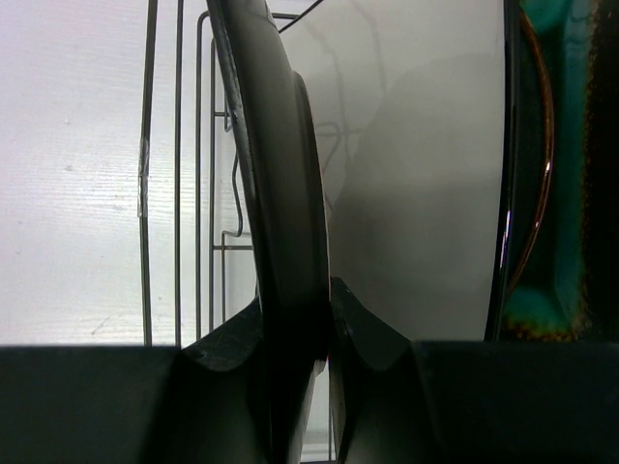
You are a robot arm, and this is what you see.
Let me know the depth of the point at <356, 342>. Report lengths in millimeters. ~81 mm
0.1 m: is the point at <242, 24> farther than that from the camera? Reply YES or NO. NO
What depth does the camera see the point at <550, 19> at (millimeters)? ~166 mm
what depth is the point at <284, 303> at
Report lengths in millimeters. ~88 mm
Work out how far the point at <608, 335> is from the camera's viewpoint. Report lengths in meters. ~0.139 m
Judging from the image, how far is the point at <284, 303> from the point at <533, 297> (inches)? ~5.5 in
